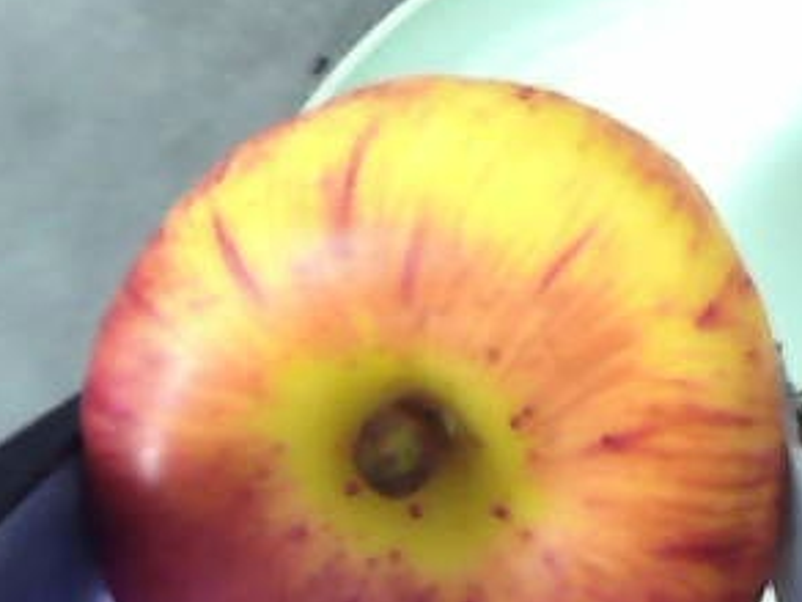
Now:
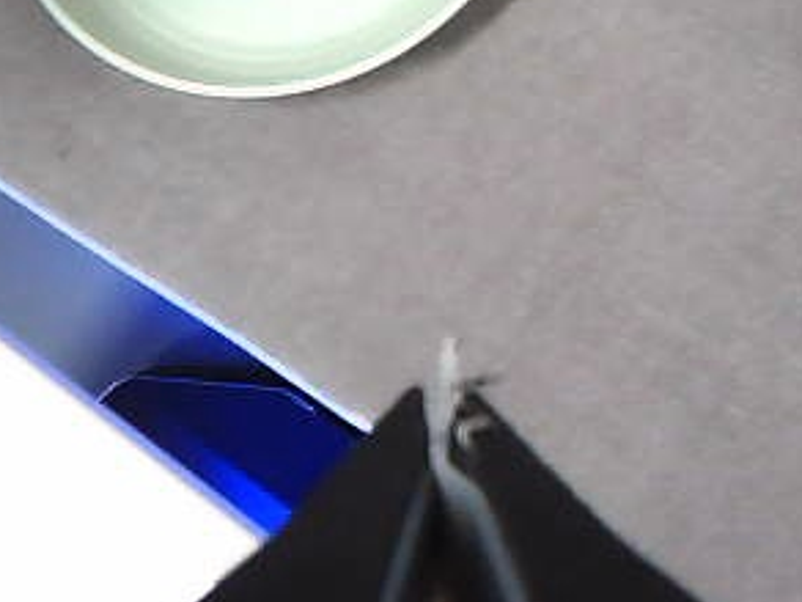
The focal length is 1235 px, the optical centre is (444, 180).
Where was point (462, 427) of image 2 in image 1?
on the gripper
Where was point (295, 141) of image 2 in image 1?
out of view
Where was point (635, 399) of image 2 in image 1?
out of view
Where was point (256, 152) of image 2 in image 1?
out of view
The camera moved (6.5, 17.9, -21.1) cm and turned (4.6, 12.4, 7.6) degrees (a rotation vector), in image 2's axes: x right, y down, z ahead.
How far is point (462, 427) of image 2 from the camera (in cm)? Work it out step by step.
Match in image 1: it moves with the camera, so can't triangulate
Depth: about 11.7 cm
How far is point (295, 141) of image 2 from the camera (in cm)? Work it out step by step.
Match in image 1: out of view, so can't triangulate
Depth: about 44.3 cm
